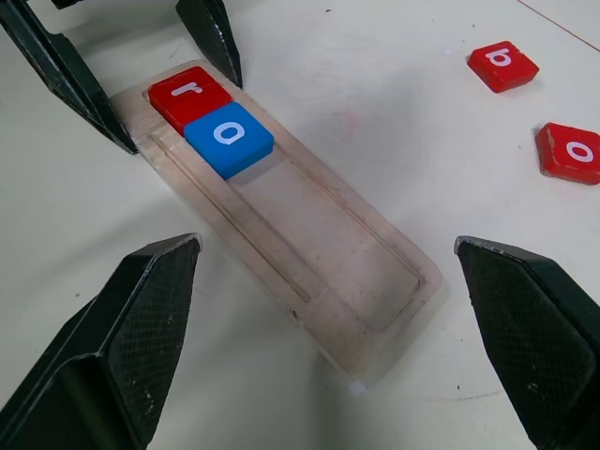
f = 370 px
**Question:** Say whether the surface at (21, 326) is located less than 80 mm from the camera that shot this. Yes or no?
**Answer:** no

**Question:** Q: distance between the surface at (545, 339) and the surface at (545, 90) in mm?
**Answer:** 214

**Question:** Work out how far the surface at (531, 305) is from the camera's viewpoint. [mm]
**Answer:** 70

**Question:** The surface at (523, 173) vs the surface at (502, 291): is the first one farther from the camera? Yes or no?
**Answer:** yes

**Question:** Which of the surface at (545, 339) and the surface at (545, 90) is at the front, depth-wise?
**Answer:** surface at (545, 339)

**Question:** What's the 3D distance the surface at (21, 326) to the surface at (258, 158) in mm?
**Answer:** 113

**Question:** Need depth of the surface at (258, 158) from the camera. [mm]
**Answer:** 169

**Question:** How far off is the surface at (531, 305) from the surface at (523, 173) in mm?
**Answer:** 145

